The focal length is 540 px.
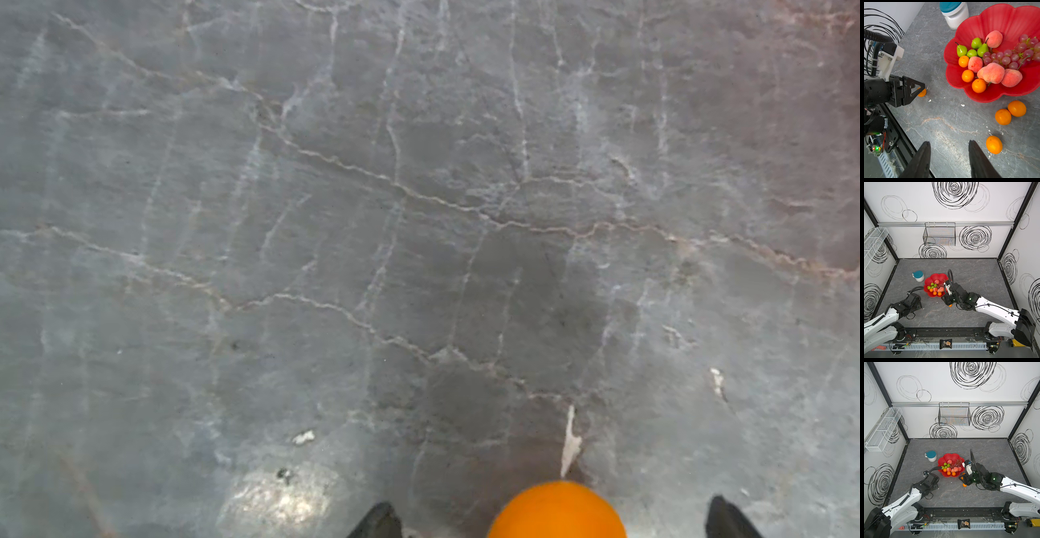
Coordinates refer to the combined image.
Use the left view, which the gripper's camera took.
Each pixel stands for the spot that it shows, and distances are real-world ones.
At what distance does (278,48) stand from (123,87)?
3.3cm

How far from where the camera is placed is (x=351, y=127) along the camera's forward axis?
129 mm

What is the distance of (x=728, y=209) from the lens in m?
0.12

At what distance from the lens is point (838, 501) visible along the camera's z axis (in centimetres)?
12.3

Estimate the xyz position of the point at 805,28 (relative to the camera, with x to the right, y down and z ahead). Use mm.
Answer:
(98, -59, 119)

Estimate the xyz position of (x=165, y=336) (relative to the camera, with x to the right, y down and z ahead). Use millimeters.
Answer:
(-54, 12, 134)

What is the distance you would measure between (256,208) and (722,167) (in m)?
0.11

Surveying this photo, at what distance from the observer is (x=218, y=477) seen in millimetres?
134

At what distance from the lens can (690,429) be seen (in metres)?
0.13

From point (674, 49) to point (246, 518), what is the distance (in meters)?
0.14

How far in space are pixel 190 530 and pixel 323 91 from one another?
3.66 inches

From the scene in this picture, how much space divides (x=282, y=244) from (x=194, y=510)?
0.06 m

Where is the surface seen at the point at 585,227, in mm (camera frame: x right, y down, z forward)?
(38, -9, 126)

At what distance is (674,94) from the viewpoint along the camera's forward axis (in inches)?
4.82

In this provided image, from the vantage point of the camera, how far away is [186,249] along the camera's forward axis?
13.3 centimetres

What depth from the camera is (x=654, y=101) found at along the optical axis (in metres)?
0.12

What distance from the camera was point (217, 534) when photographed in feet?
0.44
